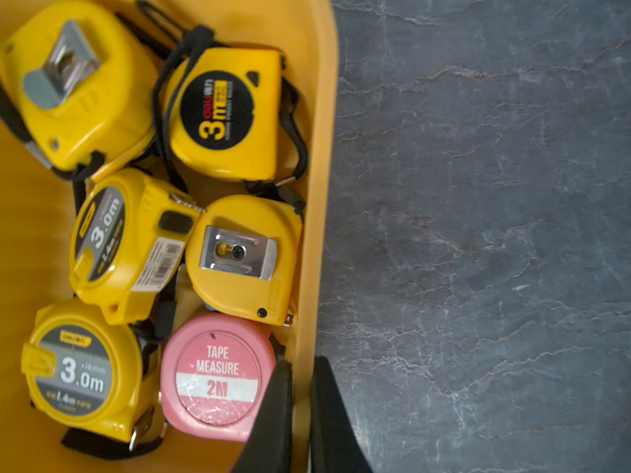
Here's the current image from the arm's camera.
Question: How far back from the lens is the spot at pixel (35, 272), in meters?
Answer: It's roughly 0.136 m from the lens.

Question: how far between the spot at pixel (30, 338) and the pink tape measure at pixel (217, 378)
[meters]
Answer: Best guess: 0.087 m.

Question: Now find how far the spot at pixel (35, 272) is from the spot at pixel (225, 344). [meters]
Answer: That's roughly 0.115 m.

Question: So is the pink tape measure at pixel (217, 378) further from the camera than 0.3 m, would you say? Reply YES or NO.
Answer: NO

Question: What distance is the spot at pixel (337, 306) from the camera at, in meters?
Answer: I'd estimate 0.153 m.

